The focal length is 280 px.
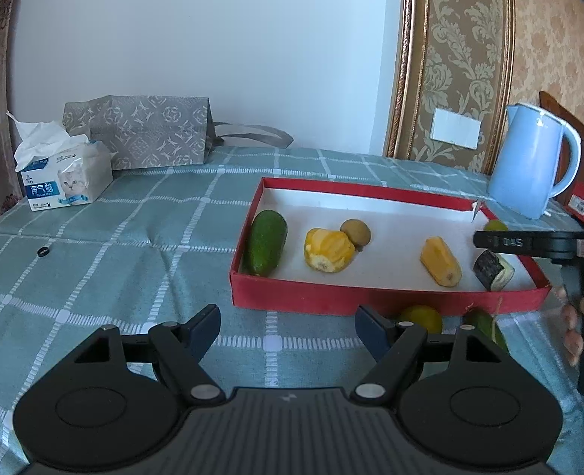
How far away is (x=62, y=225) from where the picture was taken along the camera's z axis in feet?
0.90

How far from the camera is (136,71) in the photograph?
1.921ft

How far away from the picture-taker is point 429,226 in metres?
0.33

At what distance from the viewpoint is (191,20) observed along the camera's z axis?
21.08 inches

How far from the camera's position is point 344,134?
742mm

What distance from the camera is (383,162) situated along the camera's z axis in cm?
57.1

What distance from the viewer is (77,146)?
29.4 cm

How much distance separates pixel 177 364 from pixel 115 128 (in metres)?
0.47

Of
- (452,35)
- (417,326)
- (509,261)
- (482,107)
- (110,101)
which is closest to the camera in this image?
(417,326)

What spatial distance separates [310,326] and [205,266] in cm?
10.9

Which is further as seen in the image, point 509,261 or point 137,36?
point 137,36

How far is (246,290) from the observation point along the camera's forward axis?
19.2cm

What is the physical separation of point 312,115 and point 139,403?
76.0 centimetres

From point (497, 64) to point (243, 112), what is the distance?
0.77m

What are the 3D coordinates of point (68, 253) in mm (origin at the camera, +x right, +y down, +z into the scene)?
(-240, 16, 232)

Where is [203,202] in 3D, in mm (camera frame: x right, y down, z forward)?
(-113, -45, 345)

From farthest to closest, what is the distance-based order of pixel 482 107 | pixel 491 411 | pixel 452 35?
1. pixel 482 107
2. pixel 452 35
3. pixel 491 411

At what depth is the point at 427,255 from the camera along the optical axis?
258 millimetres

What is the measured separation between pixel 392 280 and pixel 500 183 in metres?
0.45

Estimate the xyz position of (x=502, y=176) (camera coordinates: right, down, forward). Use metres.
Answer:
(0.446, -0.130, 0.464)

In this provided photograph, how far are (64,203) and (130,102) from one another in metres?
0.20

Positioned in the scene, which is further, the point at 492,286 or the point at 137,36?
the point at 137,36

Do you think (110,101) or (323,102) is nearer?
(110,101)
